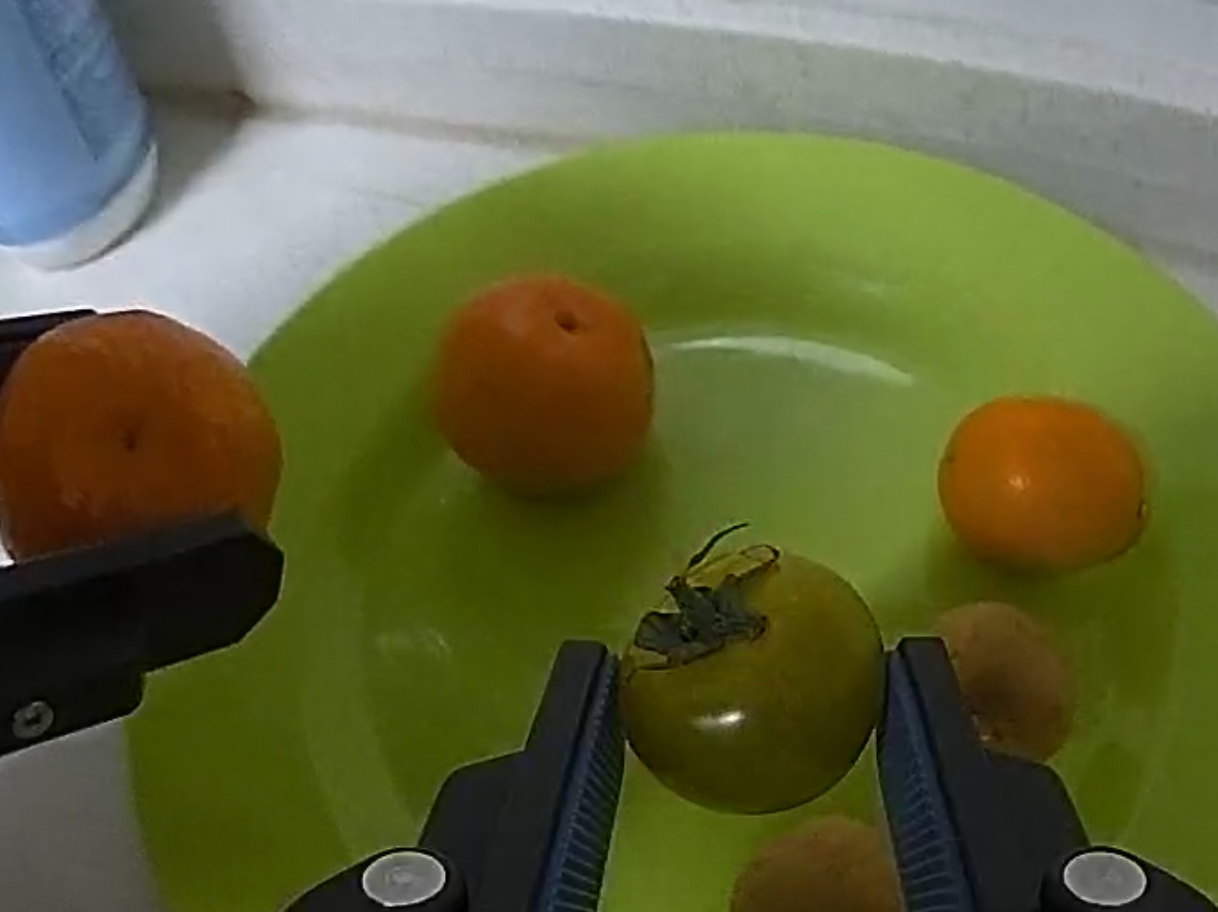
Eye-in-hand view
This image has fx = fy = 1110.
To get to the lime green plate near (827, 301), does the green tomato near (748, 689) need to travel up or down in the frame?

up

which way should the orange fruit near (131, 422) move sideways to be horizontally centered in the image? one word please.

right

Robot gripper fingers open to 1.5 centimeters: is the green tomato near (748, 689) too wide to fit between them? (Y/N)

Y

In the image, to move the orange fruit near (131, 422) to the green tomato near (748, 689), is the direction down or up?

down

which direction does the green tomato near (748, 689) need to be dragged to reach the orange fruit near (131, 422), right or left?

left

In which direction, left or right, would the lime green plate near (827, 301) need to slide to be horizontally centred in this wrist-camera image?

left

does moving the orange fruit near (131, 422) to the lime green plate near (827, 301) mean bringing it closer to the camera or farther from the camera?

farther

